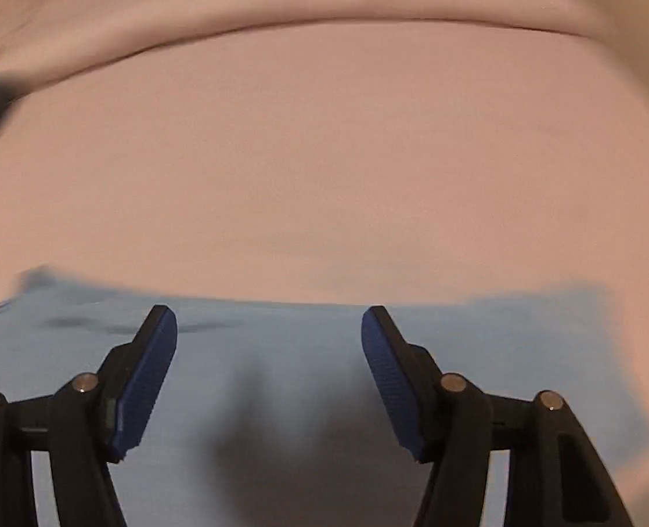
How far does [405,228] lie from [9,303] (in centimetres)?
33.7

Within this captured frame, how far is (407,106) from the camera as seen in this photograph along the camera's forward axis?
328 millimetres

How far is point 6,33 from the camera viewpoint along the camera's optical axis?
21.50 inches

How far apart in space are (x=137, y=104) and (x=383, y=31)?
35.8 centimetres

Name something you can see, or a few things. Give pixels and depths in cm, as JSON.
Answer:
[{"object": "pants", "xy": [271, 364], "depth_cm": 19.9}]

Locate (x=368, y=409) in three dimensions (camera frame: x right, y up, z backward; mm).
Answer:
(25, -79, -182)

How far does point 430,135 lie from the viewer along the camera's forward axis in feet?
0.991

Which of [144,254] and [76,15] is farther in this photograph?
[76,15]

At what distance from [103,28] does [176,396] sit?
638 mm

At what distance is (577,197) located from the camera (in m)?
0.258

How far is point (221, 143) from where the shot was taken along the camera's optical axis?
31.7 centimetres

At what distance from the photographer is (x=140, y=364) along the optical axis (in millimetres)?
82

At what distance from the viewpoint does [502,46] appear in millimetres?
409

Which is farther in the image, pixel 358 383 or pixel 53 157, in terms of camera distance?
pixel 53 157

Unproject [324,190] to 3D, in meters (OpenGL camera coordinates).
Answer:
(0.001, 0.056, -0.272)

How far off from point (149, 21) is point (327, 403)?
631mm

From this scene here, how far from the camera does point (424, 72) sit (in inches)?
14.29

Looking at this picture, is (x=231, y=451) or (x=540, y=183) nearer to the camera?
(x=231, y=451)
